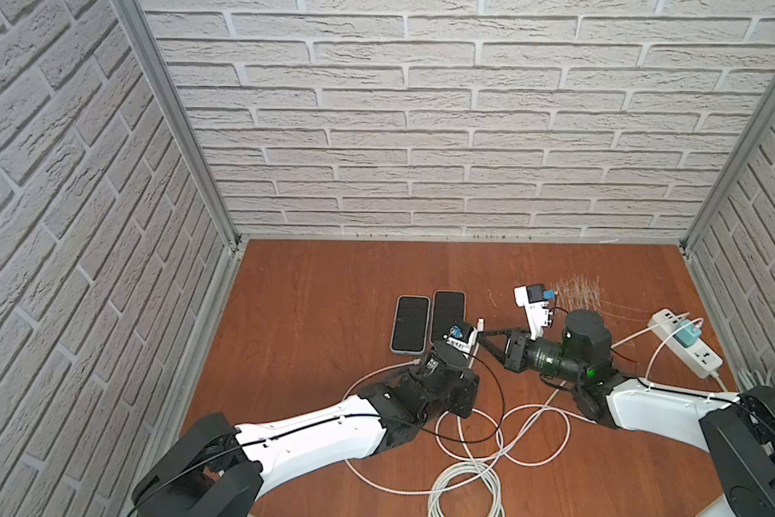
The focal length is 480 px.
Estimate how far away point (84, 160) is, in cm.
74.2
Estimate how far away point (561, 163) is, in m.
1.093
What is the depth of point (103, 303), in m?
0.790
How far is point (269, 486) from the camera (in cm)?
47.6
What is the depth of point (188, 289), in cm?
107.5
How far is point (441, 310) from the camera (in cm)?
108.8
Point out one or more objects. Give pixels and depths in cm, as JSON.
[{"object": "teal charger plug", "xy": [687, 336], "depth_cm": 97.5}]
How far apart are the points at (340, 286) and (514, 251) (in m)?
0.440
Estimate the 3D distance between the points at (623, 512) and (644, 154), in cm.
74.0
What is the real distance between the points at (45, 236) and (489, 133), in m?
0.797
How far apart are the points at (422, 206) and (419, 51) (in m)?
0.376
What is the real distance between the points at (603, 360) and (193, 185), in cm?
94.3
